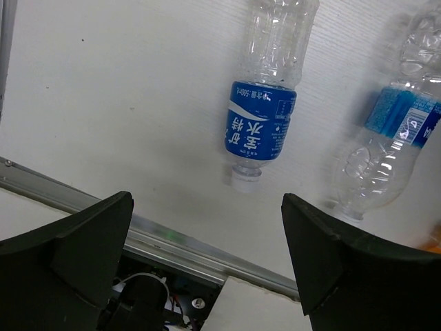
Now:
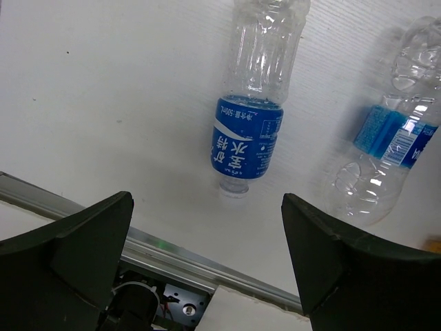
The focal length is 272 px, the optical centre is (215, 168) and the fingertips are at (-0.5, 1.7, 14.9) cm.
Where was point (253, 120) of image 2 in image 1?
[269, 99]
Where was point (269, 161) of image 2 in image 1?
[282, 144]
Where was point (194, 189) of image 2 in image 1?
[206, 176]
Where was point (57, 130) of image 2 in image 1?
[69, 119]
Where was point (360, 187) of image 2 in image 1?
[370, 169]
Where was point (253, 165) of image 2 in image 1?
[268, 145]
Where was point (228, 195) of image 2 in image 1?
[241, 178]
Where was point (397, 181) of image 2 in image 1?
[408, 161]
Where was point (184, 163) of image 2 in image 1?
[197, 149]
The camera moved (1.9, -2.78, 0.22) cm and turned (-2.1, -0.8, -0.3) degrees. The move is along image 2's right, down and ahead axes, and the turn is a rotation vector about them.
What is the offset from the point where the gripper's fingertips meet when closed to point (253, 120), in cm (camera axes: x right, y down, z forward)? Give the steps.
Match in image 1: (269, 99)
Lens distortion: small
Corrected for the turn = (269, 99) rotated by (2.1, 0.8, 0.3) degrees = (274, 88)
Parallax in y = 88 - 120 = -32 px
Pixels from centre = 88 - 168 = -80 px
Depth = (focal length * move down - pixels from centre * move ahead) / parallax = (272 * (-2.78) - (-80) * 0.22) / (-32) = (-756.16 - (-17.6)) / (-32) = -738.56 / (-32) = 23.1 cm
Right of the camera = (x - centre x) * depth / focal length = (253 - 215) * 23.1 / 272 = 3.2 cm
Down from the camera = (y - centre y) * depth / focal length = (120 - 168) * 23.1 / 272 = -4.1 cm
Offset = (right, down, depth) - fingertips = (3.2, -4.1, 23.1) - (-0.5, 1.7, 14.9) = (3.7, -5.8, 8.2) cm
Would closing now pinch that exact spot? no
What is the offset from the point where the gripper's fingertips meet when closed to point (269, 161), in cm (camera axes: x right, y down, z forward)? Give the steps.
Match in image 1: (282, 144)
Lens distortion: small
Corrected for the turn = (282, 144) rotated by (2.1, 0.8, 0.3) degrees = (286, 134)
Parallax in y = 134 - 161 = -27 px
Pixels from centre = 134 - 168 = -34 px
Depth = (focal length * move down - pixels from centre * move ahead) / parallax = (272 * (-2.78) - (-34) * 0.22) / (-27) = (-756.16 - (-7.48)) / (-27) = -748.68 / (-27) = 27.7 cm
Right of the camera = (x - centre x) * depth / focal length = (269 - 215) * 27.7 / 272 = 5.5 cm
Down from the camera = (y - centre y) * depth / focal length = (161 - 168) * 27.7 / 272 = -0.7 cm
Offset = (right, down, depth) - fingertips = (5.5, -0.7, 27.7) - (-0.5, 1.7, 14.9) = (6.0, -2.4, 12.8) cm
Would closing now pinch that exact spot? no
